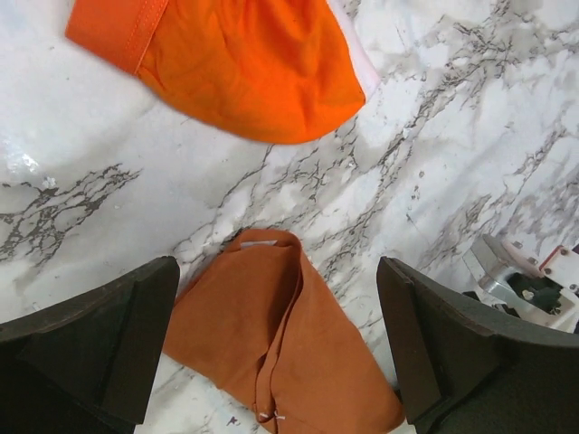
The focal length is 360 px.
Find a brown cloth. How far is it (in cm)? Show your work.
Location: (260, 325)
Edge pixels: (226, 390), (344, 313)
Apparent size = √((344 − 226)² + (390 − 313)²) = 141 px
Physical size ≈ 9.2 cm
Distance = focal length × physical size ÷ apparent size = 360 × 9.2 ÷ 141 = 23.5 cm
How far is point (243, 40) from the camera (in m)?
0.177
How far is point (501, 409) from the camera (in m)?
0.064
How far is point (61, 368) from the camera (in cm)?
7.5
